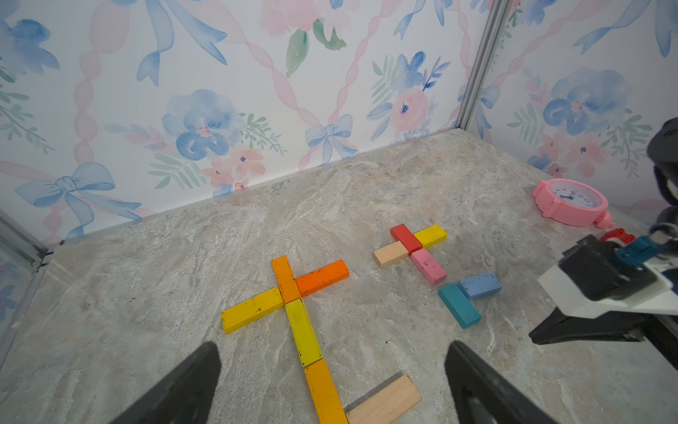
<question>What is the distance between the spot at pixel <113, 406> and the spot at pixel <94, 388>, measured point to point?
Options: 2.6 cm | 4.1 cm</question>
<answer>4.1 cm</answer>
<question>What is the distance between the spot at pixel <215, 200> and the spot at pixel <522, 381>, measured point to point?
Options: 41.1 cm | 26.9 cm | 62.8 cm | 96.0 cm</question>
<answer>62.8 cm</answer>
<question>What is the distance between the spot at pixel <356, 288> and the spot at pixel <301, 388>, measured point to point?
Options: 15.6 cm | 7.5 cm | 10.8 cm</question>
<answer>15.6 cm</answer>
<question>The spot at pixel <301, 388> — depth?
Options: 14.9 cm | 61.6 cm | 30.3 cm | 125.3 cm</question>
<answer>30.3 cm</answer>
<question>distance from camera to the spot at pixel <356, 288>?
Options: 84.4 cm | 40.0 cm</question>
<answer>40.0 cm</answer>
